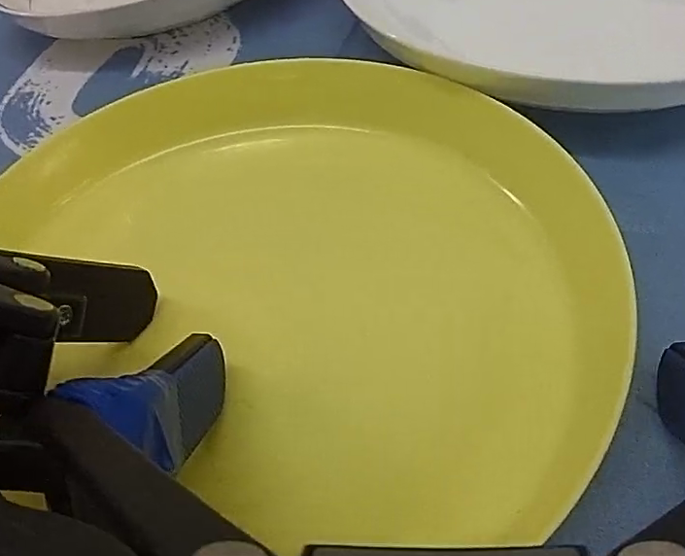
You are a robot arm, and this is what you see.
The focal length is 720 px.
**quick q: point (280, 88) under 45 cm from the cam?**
yes

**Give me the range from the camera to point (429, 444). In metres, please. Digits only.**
0.151

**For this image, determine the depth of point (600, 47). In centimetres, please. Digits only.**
24.4

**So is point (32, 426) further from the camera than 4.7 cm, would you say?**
yes

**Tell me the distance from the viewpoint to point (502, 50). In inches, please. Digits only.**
9.8

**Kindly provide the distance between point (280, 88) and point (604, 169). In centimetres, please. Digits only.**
10.4

